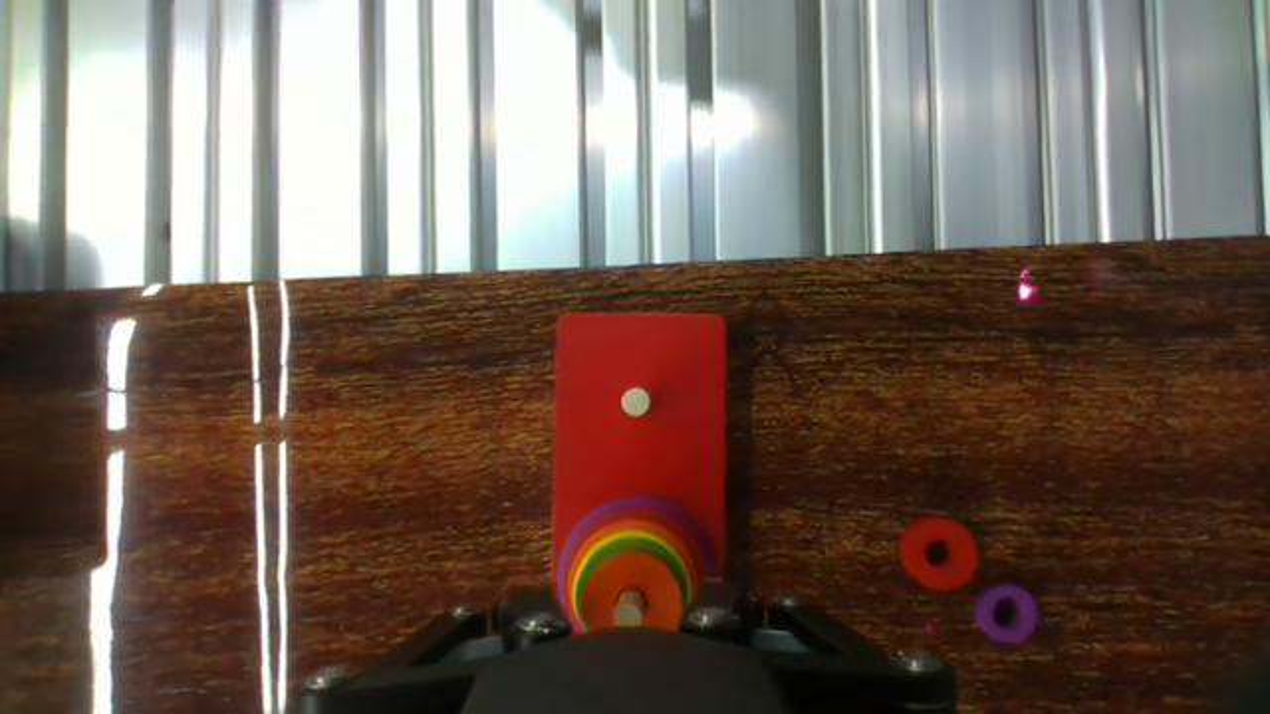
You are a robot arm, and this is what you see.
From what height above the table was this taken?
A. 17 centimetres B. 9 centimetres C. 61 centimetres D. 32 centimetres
D.
